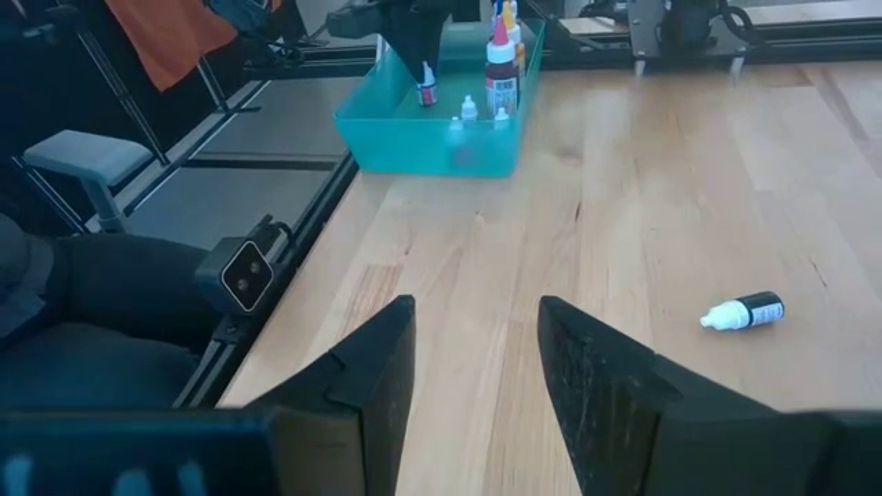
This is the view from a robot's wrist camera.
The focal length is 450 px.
The Euclidean distance from the gripper fingertips to the white cap @ 470,109 is 39 cm.
The Euclidean distance from the gripper fingertips to the tiny white-capped bottle @ 751,310 is 25 cm.
